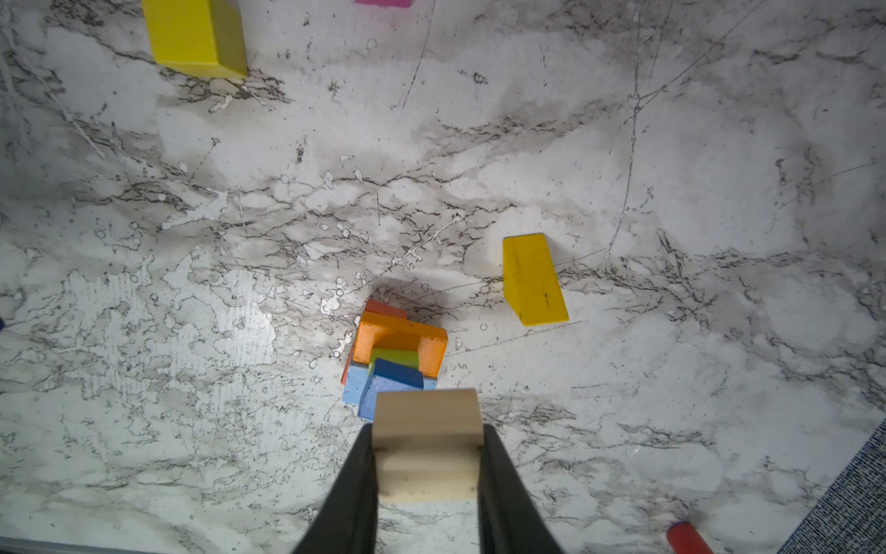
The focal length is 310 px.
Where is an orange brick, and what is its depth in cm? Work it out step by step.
Location: (383, 331)
Edge pixels: (357, 336), (444, 353)
Size in the image = √((444 − 357)² + (353 − 336)²) = 89 px
Real size ≈ 5.7 cm
Depth = focal length × real size / size in the image = 310 × 5.7 / 89 = 19.9 cm
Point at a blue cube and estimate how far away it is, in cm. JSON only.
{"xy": [392, 377], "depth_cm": 17.2}
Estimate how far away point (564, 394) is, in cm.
25.6
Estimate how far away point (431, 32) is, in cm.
17.4
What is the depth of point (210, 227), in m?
0.199
